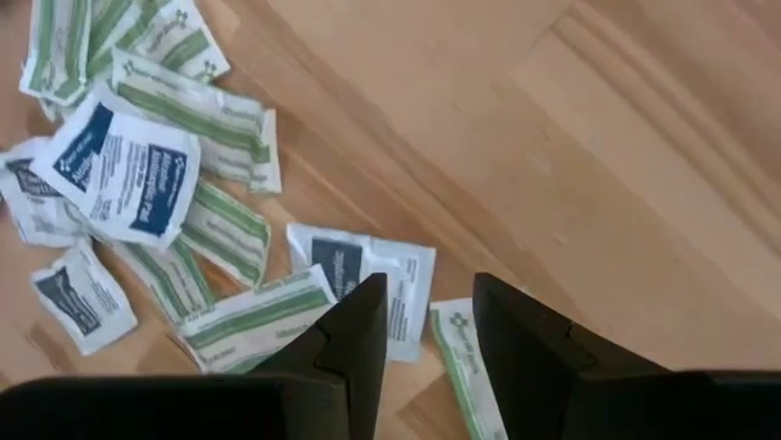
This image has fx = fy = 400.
**Question:** Would the gripper's fingertips need to travel more than 6 in in a straight line to reach the white antiseptic packet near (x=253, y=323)?
**Answer:** no

**Question:** For the green-and-white strip near (x=226, y=231) to reach the location of the white antiseptic packet near (x=253, y=323), what distances along the camera's left/right, up/down and forward/back are needed?
**Answer:** right 0.4 in, down 1.5 in, forward 0.2 in

